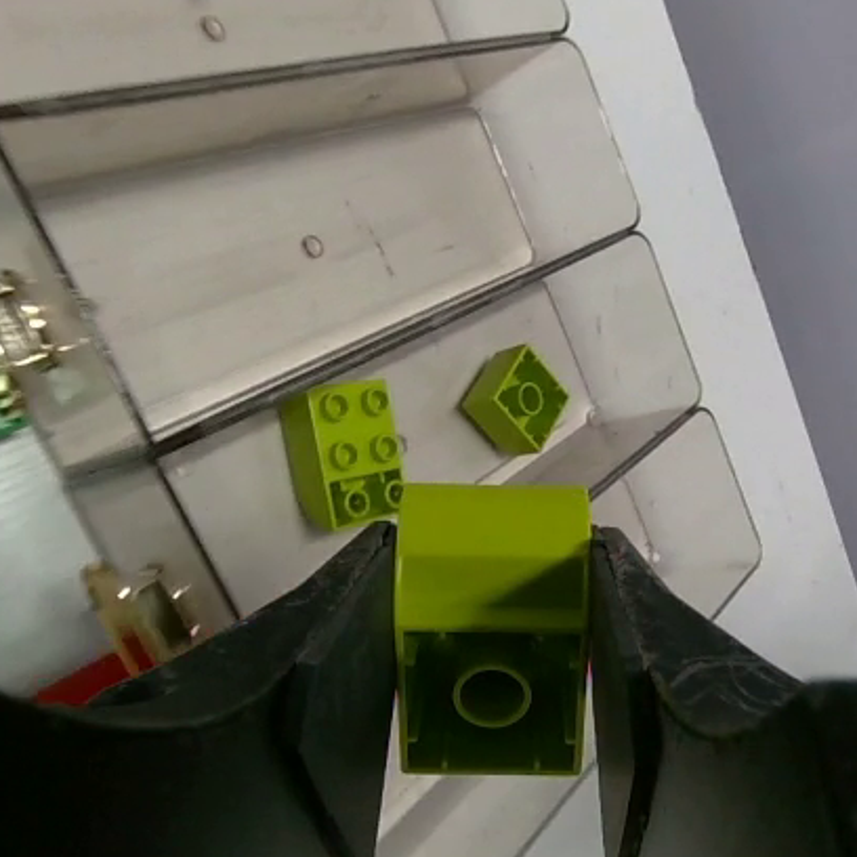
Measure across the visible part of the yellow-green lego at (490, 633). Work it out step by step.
Real span: about 5.0 cm
Edge pixels: (489, 773), (493, 485)
Span in pixels = sqrt((493 - 489)^2 + (773 - 485)^2) = 288 px
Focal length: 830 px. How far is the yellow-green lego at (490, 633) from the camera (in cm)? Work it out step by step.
Depth = focal length * real span / span in pixels = 830 * 5.0 / 288 = 14.4 cm
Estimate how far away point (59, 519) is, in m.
0.227
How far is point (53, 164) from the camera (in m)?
0.222
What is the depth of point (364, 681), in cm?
10.8
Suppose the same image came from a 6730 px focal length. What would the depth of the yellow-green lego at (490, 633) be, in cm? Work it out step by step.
Depth = focal length * real span / span in pixels = 6730 * 5.0 / 288 = 116.8 cm
